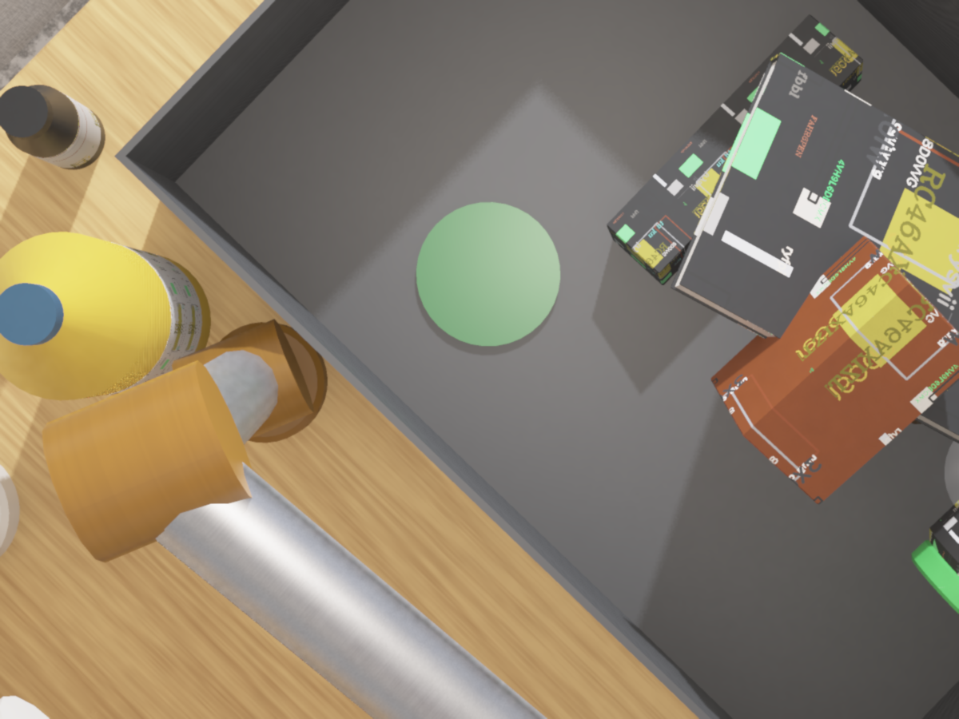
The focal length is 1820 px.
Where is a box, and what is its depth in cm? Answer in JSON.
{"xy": [841, 372], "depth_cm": 98.0}
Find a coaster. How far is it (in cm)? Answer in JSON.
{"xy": [488, 274], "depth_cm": 117.3}
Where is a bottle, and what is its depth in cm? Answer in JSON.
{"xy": [94, 316], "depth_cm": 91.1}
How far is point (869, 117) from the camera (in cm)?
105.7
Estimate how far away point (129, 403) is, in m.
0.685
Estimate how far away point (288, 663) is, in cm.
118.2
